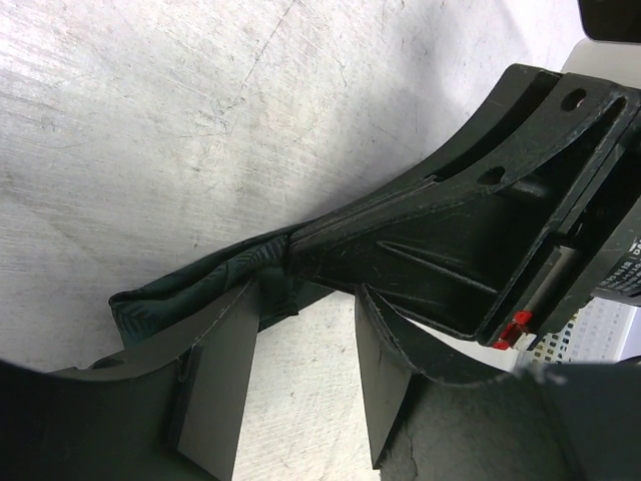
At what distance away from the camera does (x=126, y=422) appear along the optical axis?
2.13 inches

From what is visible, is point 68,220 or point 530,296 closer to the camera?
point 68,220

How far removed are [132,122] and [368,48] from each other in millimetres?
112

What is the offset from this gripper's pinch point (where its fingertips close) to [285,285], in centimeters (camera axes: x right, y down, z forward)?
(-0.8, -0.1, 1.2)

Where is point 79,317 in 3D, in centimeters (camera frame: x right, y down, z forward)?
(-7.1, 2.2, 11.6)

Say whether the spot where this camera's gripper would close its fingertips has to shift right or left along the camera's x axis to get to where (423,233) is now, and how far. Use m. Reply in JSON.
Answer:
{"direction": "right", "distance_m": 0.043}

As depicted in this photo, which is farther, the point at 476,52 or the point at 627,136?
the point at 476,52

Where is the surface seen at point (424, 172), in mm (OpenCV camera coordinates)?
(42, -29, 157)

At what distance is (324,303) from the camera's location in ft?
0.66

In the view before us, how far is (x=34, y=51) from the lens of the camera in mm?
94

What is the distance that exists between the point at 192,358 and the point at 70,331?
0.06 meters

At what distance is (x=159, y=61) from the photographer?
0.376 feet

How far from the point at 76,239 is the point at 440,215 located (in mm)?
116

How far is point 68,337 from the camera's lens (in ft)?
0.38

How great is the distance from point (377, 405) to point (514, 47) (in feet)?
0.98

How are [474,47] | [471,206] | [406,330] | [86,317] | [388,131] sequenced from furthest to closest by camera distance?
[474,47] → [388,131] → [471,206] → [86,317] → [406,330]

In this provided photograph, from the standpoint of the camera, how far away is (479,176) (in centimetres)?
13.4

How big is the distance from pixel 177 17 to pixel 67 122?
4.4 cm

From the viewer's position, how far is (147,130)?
0.12 m

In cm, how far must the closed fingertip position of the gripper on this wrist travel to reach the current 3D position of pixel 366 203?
4.2

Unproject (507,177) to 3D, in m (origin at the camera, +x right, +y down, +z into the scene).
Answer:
(0.061, -0.022, 0.127)

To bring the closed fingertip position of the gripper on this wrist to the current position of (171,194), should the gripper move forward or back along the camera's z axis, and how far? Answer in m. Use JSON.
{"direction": "back", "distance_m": 0.022}

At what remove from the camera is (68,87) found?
0.10 meters

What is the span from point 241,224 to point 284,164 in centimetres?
3.0

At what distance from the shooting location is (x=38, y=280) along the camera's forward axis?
0.349 feet

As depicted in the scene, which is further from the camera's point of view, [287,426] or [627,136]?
[287,426]

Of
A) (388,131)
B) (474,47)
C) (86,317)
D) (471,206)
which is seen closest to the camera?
(86,317)
